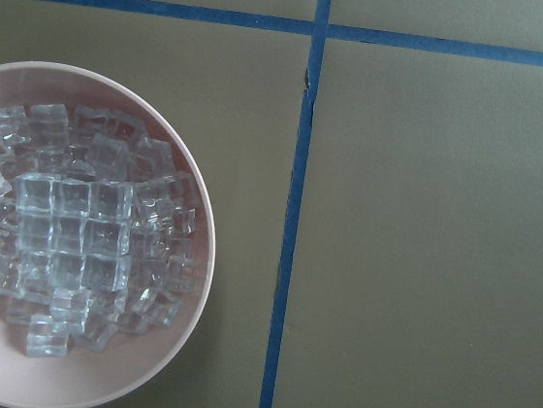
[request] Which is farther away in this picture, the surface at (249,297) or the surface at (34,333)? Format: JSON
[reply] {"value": "surface at (249,297)"}
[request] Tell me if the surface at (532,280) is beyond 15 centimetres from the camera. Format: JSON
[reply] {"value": true}
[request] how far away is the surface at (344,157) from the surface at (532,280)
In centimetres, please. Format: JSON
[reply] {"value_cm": 17.3}
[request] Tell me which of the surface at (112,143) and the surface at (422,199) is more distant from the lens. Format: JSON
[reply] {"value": "surface at (422,199)"}
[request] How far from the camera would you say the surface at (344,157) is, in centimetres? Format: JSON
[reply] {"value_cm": 34.1}
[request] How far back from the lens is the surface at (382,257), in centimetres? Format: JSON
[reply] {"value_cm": 34.8}
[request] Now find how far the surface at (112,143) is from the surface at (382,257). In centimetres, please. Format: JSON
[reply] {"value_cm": 21.4}
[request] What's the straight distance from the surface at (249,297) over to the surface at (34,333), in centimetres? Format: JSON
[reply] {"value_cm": 15.2}
